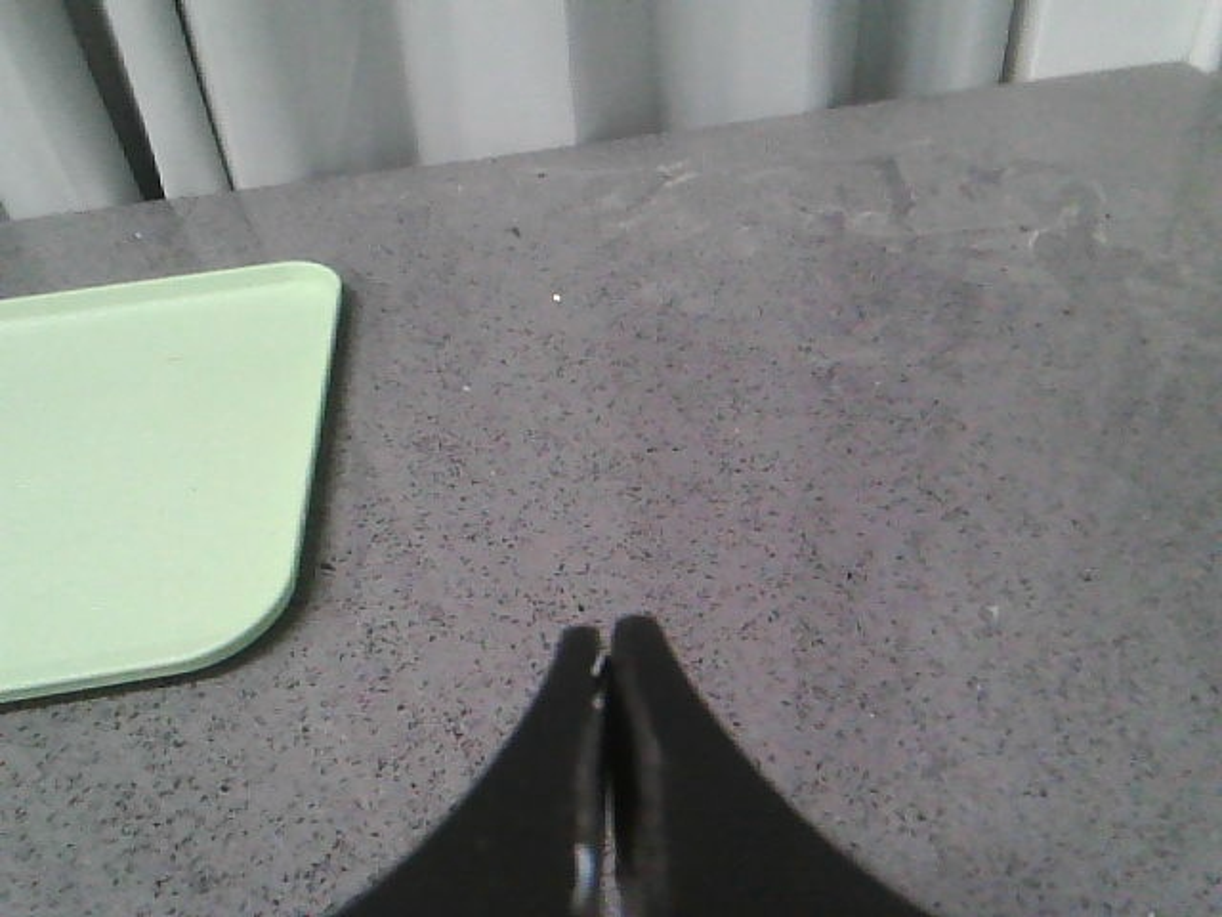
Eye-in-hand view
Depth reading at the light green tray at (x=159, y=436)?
42 cm
